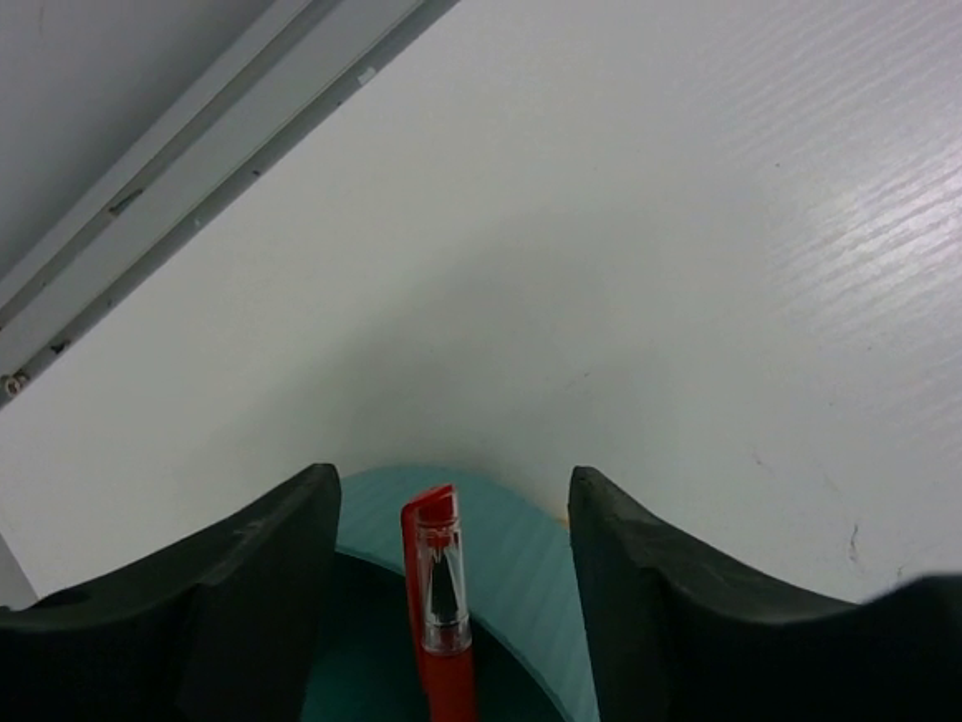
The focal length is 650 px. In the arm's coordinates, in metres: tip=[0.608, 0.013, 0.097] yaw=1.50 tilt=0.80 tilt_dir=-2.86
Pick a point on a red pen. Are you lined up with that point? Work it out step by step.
Red pen: at (432, 550)
Where the gripper would land if it went straight down: (450, 477)
Offset right in the image ≈ 0.003 m
Offset up in the image ≈ -0.012 m
Image right, in the arm's axes = (cos(yaw), sin(yaw)) = (cos(1.50), sin(1.50)) = (0.071, 0.997)
Image up, in the arm's axes = (-sin(yaw), cos(yaw)) = (-0.997, 0.071)
Move = offset right * image right + offset up * image up = 0.003 * (0.071, 0.997) + (-0.012) * (-0.997, 0.071) = (0.012, 0.002) m
New position = tip + move = (0.608, 0.013) + (0.012, 0.002) = (0.620, 0.015) m
Length of the move = sqrt(0.012^2 + 0.002^2) = 0.012 m
Lined up (within 0.02 m)? 0.012 < 0.02, so yes
